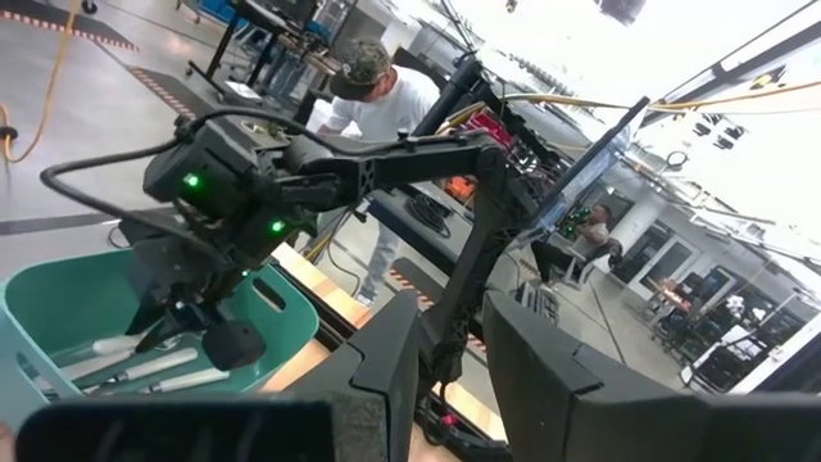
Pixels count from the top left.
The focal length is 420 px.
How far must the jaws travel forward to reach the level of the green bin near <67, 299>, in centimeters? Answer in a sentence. Measured along the approach axis, the fingertips are short of the green bin near <67, 299> by 24.6 cm.
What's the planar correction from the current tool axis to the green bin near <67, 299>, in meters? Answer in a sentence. Move the gripper 0.339 m to the left and 0.135 m down.
